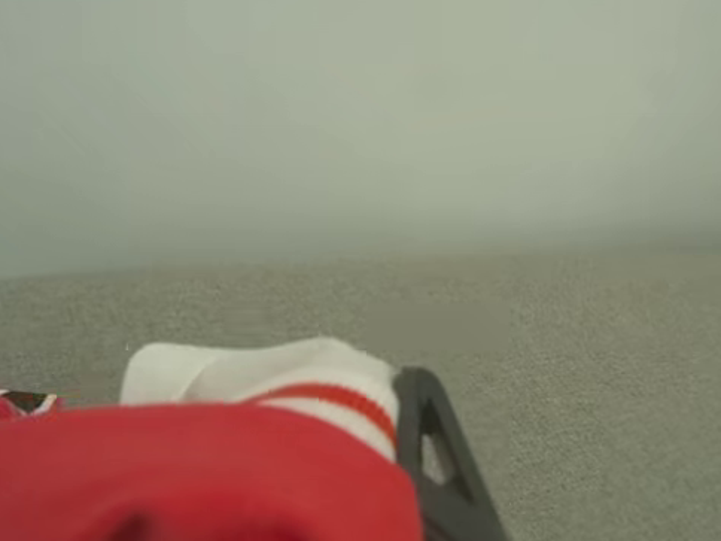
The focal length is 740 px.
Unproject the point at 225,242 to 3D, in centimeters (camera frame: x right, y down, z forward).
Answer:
(-8.3, -1.7, 46.1)

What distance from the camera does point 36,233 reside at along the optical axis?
41.8 cm

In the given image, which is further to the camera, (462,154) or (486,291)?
(462,154)

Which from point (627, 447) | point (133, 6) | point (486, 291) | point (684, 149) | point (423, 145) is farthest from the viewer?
point (684, 149)

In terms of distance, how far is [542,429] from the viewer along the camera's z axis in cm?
24.5

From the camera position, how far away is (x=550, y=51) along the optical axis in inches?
17.09

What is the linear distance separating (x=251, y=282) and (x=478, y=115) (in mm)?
222

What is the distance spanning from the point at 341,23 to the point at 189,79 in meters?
0.083

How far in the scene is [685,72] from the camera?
0.469 meters

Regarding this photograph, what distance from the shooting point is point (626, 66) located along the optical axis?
45.4 centimetres

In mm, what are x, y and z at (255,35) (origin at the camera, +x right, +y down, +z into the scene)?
(-51, -117, 382)

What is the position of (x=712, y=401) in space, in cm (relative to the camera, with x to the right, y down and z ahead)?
(14.6, 5.3, 28.2)

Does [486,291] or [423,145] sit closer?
[486,291]

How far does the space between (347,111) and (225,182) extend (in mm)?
81

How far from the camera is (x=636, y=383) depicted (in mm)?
280

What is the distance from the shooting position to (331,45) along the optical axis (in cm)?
39.7

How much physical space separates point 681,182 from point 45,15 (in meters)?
0.427

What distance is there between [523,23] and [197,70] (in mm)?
181

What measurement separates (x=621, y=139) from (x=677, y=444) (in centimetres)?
28.8

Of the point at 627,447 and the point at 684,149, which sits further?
the point at 684,149

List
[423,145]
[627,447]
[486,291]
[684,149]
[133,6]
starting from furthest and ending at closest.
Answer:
[684,149] → [423,145] → [133,6] → [486,291] → [627,447]

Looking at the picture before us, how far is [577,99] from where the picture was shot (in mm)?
462

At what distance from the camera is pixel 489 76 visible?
0.435m
